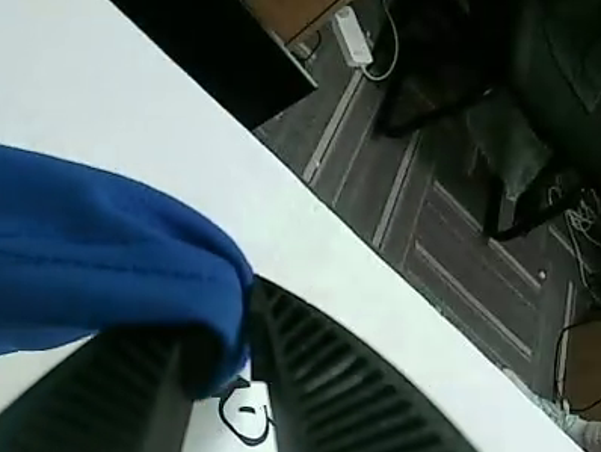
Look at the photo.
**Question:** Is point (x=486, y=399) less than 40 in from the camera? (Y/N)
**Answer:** Y.

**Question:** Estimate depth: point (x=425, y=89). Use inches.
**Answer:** 81.5 in.

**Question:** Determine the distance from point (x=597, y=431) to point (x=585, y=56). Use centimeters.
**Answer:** 94.4 cm.

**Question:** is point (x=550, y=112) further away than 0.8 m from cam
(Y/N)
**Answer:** Y.

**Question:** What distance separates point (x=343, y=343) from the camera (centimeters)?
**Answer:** 11.3 cm.

